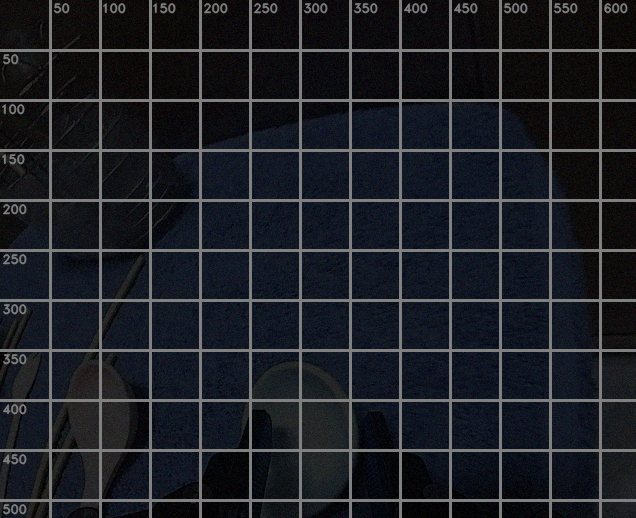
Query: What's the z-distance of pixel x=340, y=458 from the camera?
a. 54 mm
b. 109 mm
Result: b. 109 mm
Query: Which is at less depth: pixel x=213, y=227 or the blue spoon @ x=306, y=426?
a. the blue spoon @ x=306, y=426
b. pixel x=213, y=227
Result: a. the blue spoon @ x=306, y=426
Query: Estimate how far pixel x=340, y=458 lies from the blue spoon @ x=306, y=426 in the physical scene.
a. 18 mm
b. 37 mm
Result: a. 18 mm
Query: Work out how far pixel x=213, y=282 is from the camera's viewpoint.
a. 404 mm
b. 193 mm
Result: b. 193 mm
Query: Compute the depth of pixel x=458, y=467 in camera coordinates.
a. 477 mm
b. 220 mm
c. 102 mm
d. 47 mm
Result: c. 102 mm
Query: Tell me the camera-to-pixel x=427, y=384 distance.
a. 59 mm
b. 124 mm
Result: b. 124 mm
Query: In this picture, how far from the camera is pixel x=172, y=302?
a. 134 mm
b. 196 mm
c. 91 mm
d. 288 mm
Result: b. 196 mm
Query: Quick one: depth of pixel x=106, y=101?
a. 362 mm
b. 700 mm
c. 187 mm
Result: c. 187 mm
